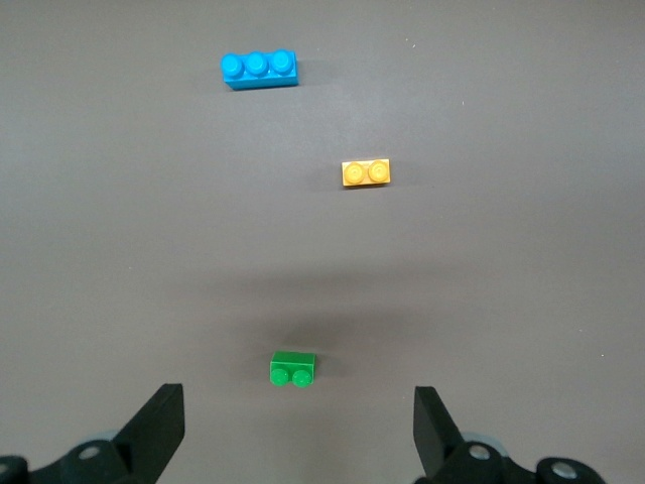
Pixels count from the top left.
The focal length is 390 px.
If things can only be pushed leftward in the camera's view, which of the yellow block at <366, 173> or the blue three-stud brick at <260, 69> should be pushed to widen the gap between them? The blue three-stud brick
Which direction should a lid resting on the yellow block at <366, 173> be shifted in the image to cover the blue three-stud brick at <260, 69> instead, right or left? Left
